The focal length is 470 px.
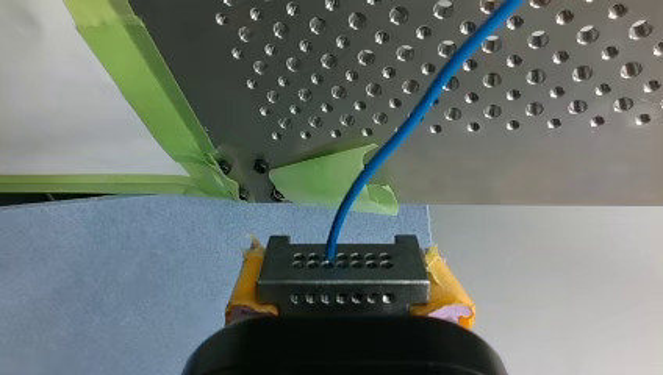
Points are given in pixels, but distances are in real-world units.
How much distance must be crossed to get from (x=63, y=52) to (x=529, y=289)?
1.260ft

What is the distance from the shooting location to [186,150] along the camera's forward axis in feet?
1.113

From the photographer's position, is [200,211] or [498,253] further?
[200,211]

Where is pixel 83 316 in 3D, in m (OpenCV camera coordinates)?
(-0.279, 0.129, 0.529)

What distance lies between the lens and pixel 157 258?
46.0 centimetres

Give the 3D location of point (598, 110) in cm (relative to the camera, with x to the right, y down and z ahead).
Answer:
(13.3, -4.6, 23.9)

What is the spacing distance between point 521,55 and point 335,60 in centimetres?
9.2

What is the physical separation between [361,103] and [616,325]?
31.4cm

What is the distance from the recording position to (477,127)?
26.7cm

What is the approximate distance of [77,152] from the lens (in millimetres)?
377

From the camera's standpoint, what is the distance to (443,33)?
22.5cm

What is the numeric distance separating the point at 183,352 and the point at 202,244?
0.174 metres

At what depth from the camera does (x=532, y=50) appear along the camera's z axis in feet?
0.728

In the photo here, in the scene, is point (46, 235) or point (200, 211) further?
point (46, 235)

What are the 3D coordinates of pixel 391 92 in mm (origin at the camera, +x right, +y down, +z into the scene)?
(32, -59, 259)

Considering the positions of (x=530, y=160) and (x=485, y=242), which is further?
(x=485, y=242)

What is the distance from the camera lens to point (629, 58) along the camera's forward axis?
0.214 m

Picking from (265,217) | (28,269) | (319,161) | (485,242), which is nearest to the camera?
(319,161)

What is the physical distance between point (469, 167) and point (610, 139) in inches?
2.97

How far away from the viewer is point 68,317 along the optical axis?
0.534 m

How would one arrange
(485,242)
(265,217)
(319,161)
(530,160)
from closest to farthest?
(530,160), (319,161), (485,242), (265,217)

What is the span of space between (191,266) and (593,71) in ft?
1.226

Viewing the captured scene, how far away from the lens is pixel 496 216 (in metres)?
0.335
